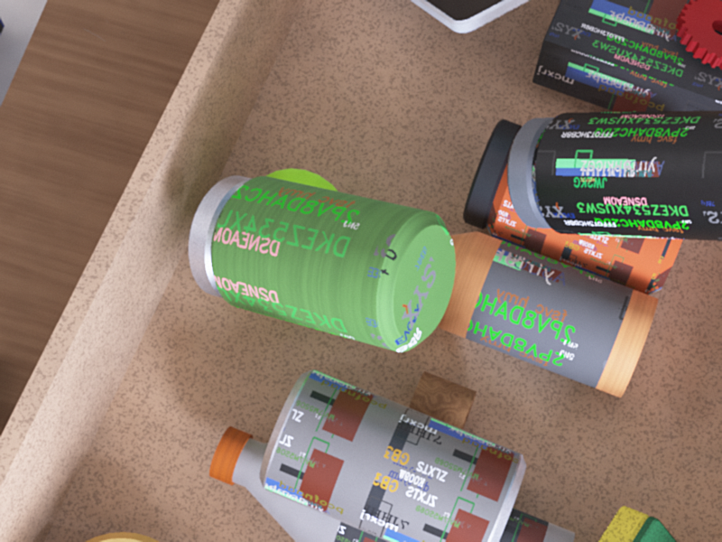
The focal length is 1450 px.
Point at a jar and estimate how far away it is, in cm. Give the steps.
Pixel: (324, 259)
Edges: (189, 231), (451, 289)
Apparent size = √((451 - 189)² + (289 - 231)²) = 268 px
True size ≈ 14.0 cm
Depth = focal length · true size / apparent size = 1450 · 14.0 / 268 = 75.7 cm
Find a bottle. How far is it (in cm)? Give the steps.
Pixel: (547, 313)
Edges: (521, 359), (558, 261)
Apparent size = √((558 - 521)² + (359 - 261)²) = 105 px
True size ≈ 5.9 cm
Depth = focal length · true size / apparent size = 1450 · 5.9 / 105 = 81.5 cm
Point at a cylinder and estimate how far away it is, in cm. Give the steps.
Pixel: (443, 399)
Edges: (416, 389), (469, 410)
Apparent size = √((469 - 416)² + (410 - 389)²) = 57 px
True size ≈ 3.2 cm
Depth = focal length · true size / apparent size = 1450 · 3.2 / 57 = 81.4 cm
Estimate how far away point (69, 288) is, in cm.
87.4
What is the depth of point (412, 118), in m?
0.91
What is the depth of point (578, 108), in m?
0.91
